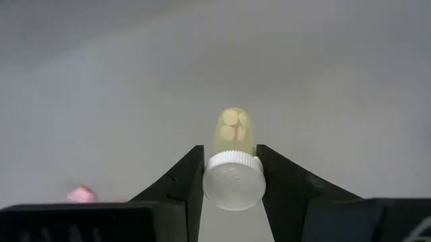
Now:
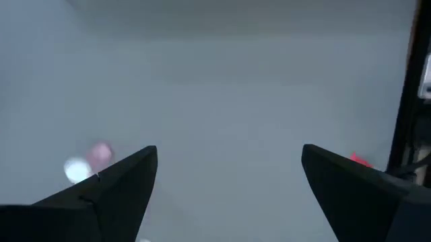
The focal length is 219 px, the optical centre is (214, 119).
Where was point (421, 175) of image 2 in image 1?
out of view
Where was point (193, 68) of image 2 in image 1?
[143, 79]
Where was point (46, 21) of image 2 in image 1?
out of view
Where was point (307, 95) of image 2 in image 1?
[323, 67]
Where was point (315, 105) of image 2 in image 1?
[342, 78]
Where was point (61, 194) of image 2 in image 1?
on the gripper
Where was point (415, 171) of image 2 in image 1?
out of view
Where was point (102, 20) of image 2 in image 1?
[23, 55]
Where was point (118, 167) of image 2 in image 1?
on the gripper
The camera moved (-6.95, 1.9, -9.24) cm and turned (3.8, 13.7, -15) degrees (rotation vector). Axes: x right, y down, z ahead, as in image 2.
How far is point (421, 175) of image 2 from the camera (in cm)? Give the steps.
Same point in image 1: out of view, so can't triangulate
Estimated depth ≈ 28.2 cm
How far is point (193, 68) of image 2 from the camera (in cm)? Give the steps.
Same point in image 1: (143, 79)
Lens distortion: small
Corrected for the turn = (143, 79) rotated by (-3.8, -13.7, 15) degrees = (94, 64)
Disparity in x = 94 - 193 = -99 px
Pixels from centre = 94 - 214 = -120 px
Depth = (focal length × move right - pixels from centre × move ahead) / disparity = (219 × (-6.95) - (-120) × (-9.24)) / (-99) = (-1522.05 - 1108.8) / (-99) = -2630.85 / (-99) = 26.6 cm
